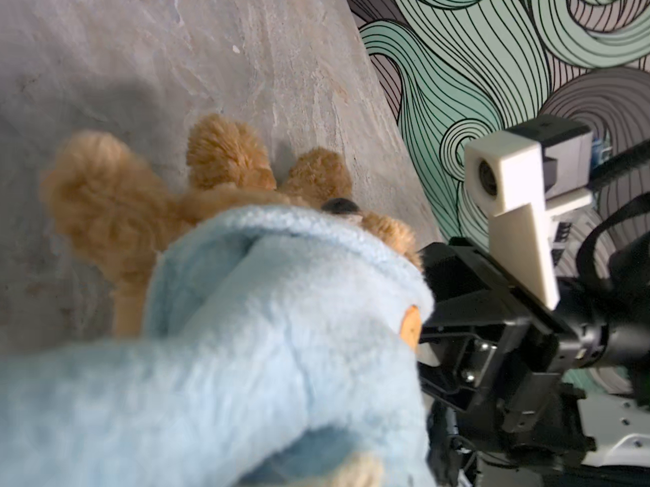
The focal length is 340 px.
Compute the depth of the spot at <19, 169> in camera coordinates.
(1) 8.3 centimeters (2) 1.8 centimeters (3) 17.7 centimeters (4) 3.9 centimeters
3
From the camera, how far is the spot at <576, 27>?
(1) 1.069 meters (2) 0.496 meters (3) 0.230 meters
2
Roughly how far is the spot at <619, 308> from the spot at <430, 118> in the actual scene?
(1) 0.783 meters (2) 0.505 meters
2
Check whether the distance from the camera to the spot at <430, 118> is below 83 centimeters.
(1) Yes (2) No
1
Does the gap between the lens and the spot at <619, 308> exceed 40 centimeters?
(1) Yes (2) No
2
